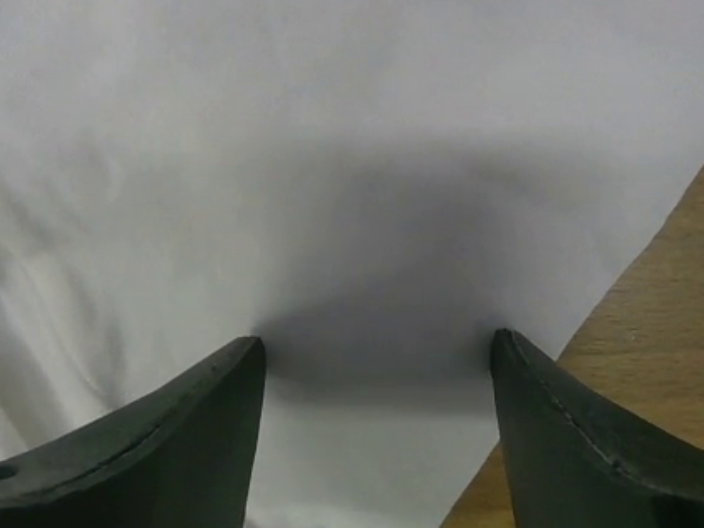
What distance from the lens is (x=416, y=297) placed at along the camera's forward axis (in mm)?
145

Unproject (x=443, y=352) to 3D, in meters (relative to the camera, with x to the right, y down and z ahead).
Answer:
(0.021, 0.020, 0.150)

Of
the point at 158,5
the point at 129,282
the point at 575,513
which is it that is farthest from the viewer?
the point at 129,282

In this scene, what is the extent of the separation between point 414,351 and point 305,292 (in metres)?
0.03

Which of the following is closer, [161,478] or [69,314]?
[161,478]

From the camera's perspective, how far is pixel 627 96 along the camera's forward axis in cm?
12.5

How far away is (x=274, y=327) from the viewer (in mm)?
151

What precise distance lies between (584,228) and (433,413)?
2.19 inches

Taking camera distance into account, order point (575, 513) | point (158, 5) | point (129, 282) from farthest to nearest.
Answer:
1. point (129, 282)
2. point (158, 5)
3. point (575, 513)

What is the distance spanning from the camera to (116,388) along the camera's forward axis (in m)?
0.16

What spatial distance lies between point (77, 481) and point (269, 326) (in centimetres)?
7.9

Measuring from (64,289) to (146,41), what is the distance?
5.9 centimetres

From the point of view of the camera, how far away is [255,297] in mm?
149

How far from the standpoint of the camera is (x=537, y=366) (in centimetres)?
11.7

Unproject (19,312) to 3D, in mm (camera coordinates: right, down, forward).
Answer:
(-75, 11, 156)

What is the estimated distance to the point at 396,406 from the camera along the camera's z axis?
0.16 m

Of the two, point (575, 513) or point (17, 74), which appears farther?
point (17, 74)

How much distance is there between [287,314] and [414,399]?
0.118 ft

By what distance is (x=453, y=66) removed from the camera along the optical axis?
0.13 metres

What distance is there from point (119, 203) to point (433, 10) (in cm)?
7.6

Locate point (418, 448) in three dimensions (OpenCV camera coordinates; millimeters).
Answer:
(16, 45, 160)

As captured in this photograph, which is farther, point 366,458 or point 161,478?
point 366,458

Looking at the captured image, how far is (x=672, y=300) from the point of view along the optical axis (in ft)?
0.46
